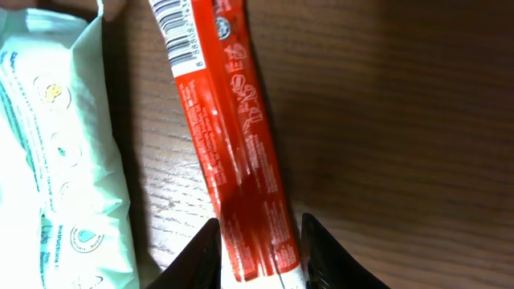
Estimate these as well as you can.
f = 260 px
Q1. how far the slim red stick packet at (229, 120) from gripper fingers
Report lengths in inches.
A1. 1.7 in

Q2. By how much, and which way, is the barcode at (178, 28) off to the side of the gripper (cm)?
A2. 2.7 cm left

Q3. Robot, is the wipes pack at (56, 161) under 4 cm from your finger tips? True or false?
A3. False

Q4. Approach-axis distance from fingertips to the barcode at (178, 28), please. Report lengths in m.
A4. 0.029 m

